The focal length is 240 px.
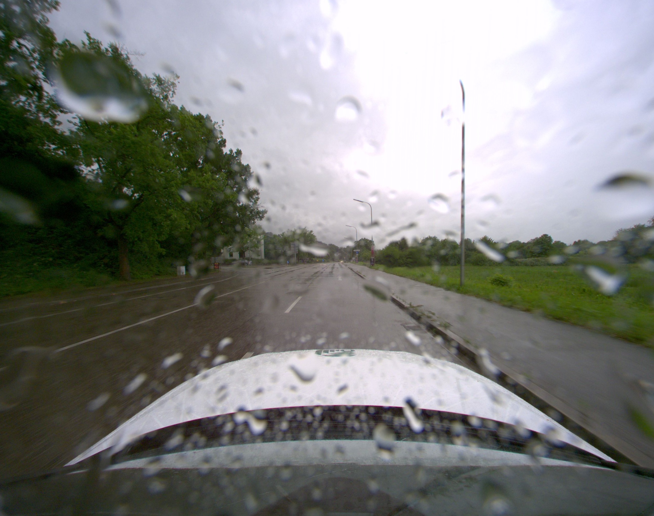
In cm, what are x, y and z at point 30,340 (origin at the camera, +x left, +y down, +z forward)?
(581, 159, 471)

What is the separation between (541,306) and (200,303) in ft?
32.2

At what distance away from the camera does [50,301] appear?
1007cm

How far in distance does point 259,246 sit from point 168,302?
64.0m

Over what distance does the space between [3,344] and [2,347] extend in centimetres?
13

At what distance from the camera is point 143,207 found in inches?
767

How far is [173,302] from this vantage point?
29.1 ft

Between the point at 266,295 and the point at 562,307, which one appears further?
the point at 266,295

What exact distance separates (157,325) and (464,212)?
10406mm

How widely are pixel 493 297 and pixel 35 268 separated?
21.7 meters

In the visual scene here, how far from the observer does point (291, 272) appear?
27685mm

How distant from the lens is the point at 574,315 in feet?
15.3

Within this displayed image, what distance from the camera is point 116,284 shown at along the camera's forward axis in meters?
16.3

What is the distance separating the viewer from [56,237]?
59.1 ft

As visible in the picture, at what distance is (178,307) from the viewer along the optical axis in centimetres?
786

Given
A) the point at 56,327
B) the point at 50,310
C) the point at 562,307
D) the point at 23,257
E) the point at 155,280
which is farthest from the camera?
the point at 155,280

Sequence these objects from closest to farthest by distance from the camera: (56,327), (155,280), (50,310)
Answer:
(56,327), (50,310), (155,280)

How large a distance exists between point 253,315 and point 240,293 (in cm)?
466

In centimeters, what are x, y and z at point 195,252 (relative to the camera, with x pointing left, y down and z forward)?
(1584, -47, 2841)

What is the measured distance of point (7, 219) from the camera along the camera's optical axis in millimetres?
13909

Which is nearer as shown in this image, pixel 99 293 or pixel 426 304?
pixel 426 304

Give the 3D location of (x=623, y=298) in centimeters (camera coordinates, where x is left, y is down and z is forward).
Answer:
(-2348, 335, 1970)

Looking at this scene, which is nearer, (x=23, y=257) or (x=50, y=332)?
(x=50, y=332)
